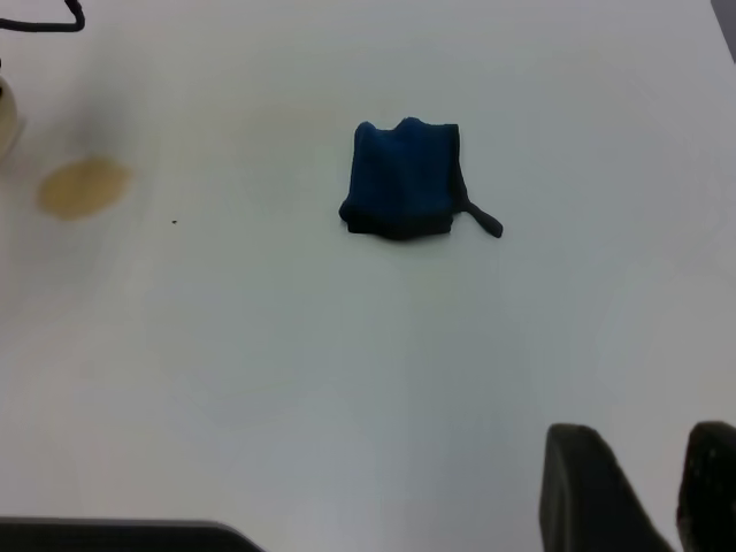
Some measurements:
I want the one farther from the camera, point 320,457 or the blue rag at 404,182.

the blue rag at 404,182

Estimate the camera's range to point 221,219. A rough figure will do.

approximately 592 millimeters

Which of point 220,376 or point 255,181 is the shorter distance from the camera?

point 220,376

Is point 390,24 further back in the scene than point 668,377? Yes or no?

yes

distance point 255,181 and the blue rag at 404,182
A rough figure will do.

approximately 131 millimeters

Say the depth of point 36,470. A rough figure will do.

approximately 479 millimeters

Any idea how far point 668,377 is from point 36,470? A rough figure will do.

approximately 446 millimeters

